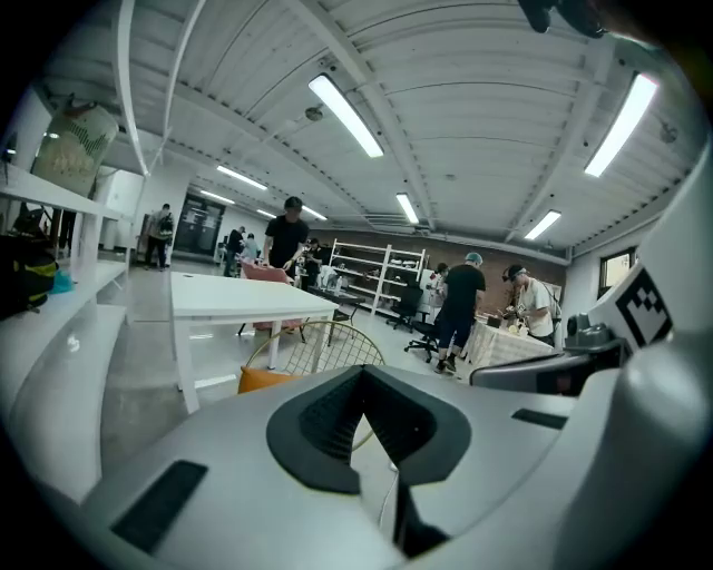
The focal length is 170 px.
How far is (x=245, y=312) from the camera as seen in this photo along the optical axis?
1.725ft

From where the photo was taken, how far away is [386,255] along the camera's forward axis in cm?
450.2

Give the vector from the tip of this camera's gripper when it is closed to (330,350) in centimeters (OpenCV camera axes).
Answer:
(-35.2, 76.6, 182.7)

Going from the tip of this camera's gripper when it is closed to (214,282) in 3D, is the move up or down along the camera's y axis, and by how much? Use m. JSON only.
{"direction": "up", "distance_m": 0.056}

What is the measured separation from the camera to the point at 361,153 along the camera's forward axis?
2.286m

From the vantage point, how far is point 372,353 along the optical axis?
215.2 centimetres

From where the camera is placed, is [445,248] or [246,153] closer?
[246,153]

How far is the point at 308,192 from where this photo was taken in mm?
4178

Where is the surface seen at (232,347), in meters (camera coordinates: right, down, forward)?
(-1.242, 0.643, 1.363)

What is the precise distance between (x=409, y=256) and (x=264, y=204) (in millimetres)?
5191

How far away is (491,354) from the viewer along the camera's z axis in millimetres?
1093

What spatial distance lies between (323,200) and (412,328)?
4.282 meters

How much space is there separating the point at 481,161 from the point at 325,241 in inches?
206.76

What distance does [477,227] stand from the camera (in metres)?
3.638

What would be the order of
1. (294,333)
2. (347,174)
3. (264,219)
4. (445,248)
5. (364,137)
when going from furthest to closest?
1. (264,219)
2. (445,248)
3. (347,174)
4. (294,333)
5. (364,137)

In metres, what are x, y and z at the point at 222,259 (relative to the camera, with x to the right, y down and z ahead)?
(-4.692, -0.784, 4.830)

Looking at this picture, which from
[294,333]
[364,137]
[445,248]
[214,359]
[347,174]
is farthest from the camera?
[445,248]

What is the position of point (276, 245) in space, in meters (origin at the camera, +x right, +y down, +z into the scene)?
(-0.949, -0.433, 1.814)

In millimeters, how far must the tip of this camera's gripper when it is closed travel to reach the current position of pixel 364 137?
2228

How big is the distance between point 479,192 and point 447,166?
0.836 metres

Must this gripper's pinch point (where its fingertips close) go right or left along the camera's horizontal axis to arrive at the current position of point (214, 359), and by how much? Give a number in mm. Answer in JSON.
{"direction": "left", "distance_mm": 1234}

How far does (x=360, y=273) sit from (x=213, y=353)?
4.249 metres

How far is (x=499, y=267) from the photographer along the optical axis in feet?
11.662

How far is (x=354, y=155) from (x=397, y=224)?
2391 mm

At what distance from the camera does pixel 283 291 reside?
1.005 meters

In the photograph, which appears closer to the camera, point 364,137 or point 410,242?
point 364,137

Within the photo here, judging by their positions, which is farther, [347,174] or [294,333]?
[347,174]
